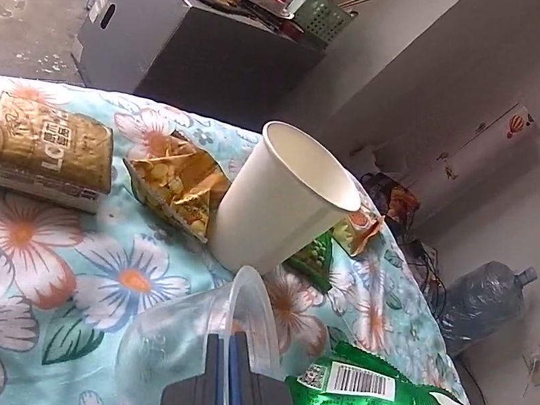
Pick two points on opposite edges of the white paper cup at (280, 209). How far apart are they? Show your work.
Physical span ≈ 6.2 cm
Opposite edges: (233, 182), (323, 233)
Span in the image = √((323 - 233)² + (233 - 182)²) = 103 px
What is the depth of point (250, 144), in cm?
37.6
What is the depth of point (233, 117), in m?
1.241
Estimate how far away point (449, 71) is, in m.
1.336
